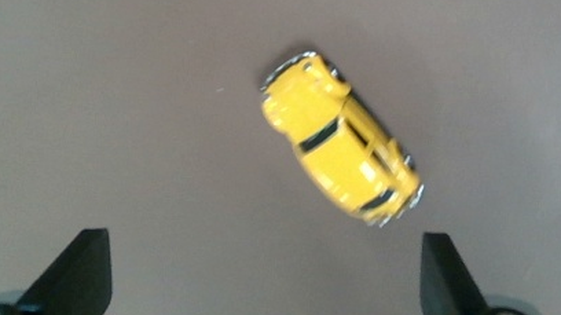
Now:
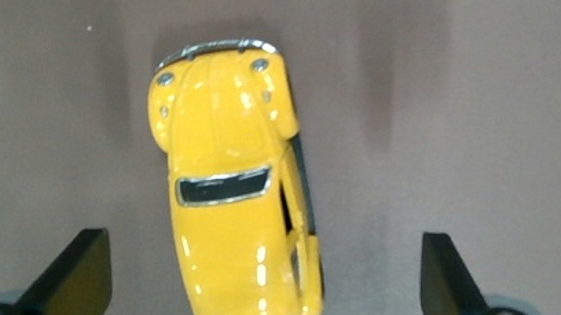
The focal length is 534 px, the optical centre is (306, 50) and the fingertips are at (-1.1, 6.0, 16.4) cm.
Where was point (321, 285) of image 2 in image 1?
[407, 163]
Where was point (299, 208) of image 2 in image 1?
[368, 128]
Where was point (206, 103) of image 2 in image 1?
[292, 99]
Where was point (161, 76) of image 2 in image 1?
[264, 97]
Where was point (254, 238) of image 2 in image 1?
[348, 155]
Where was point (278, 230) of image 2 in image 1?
[357, 145]
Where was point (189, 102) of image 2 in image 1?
[284, 103]
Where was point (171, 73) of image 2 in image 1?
[268, 93]
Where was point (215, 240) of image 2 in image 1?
[330, 165]
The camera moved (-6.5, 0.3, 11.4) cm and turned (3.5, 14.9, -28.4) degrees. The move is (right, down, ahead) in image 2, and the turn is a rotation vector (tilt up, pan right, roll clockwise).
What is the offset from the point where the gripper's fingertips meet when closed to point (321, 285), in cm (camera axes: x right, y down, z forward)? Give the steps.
In image 1: (407, 163)
Lens distortion: small
Corrected for the turn = (407, 163) rotated by (-3.5, -14.9, 28.4) degrees = (198, 197)
Shift in x = 198 - 321 = -123 px
Pixels from centre = 198 - 306 = -108 px
Depth = (focal length × move right - pixels from centre × move ahead) / shift = (534 × (-6.5) - (-108) × 11.4) / (-123) = (-3471 - (-1231.2)) / (-123) = -2239.8 / (-123) = 18.2 cm
Right of the camera = (x - centre x) × depth / focal length = (321 - 306) × 18.2 / 534 = 0.5 cm
Down from the camera = (y - centre y) × depth / focal length = (285 - 50) × 18.2 / 534 = 8.0 cm
From the fingertips = (right, down, depth) - fingertips = (0.5, 8.0, 18.2) - (-1.1, 6.0, 16.4) = (1.6, 2.0, 1.8) cm
Between the fingers? no
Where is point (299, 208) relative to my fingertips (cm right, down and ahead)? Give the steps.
In image 1: (368, 128)
Lens distortion: small
Corrected for the turn = (368, 128) rotated by (-3.5, -14.9, 28.4) degrees = (180, 148)
Shift in x = 180 - 299 = -119 px
Pixels from centre = 180 - 306 = -126 px
Depth = (focal length × move right - pixels from centre × move ahead) / shift = (534 × (-6.5) - (-126) × 11.4) / (-119) = (-3471 - (-1436.4)) / (-119) = -2034.6 / (-119) = 17.1 cm
Right of the camera = (x - centre x) × depth / focal length = (299 - 306) × 17.1 / 534 = -0.2 cm
Down from the camera = (y - centre y) × depth / focal length = (208 - 50) × 17.1 / 534 = 5.1 cm
From the fingertips = (right, down, depth) - fingertips = (-0.2, 5.1, 17.1) - (-1.1, 6.0, 16.4) = (0.9, -0.9, 0.7) cm
Between the fingers? maybe
